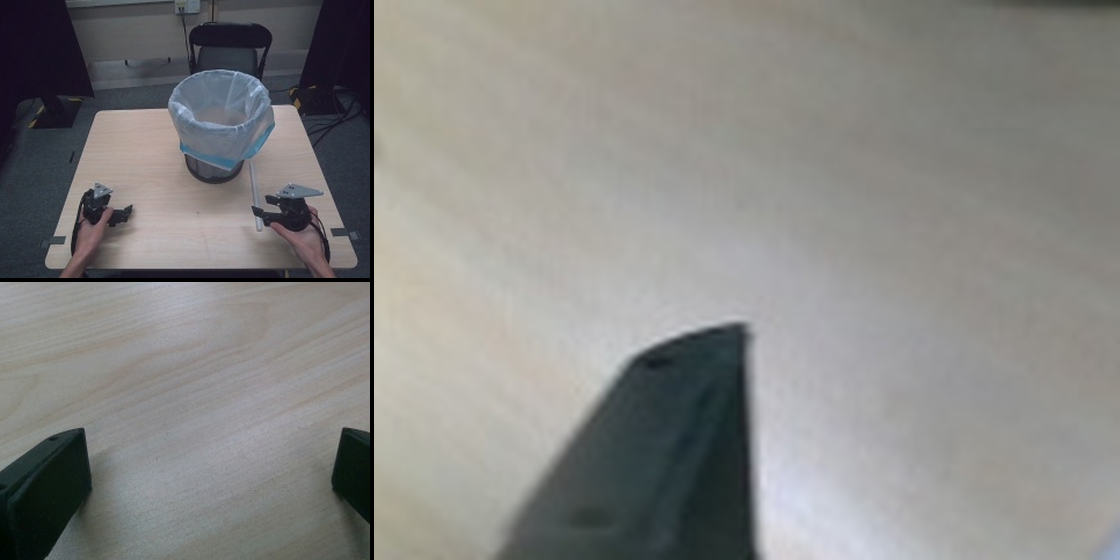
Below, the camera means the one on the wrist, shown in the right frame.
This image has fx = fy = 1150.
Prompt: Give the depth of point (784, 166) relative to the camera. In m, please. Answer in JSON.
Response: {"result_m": 0.216}

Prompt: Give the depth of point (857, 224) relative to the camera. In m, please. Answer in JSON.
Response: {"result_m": 0.203}

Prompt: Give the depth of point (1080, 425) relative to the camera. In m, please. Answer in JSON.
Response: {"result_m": 0.170}

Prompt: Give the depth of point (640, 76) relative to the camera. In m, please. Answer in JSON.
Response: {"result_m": 0.240}

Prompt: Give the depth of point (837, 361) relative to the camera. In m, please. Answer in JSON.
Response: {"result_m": 0.187}

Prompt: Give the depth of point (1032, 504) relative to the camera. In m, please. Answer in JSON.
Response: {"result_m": 0.164}

